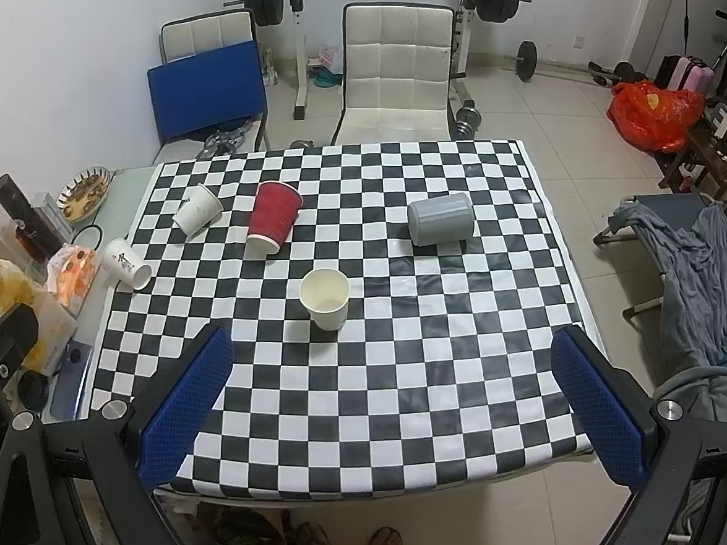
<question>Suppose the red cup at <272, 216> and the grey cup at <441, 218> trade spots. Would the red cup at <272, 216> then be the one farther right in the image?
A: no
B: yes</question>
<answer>B</answer>
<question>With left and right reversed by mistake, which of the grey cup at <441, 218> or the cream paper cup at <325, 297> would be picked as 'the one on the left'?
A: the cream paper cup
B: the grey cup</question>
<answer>B</answer>
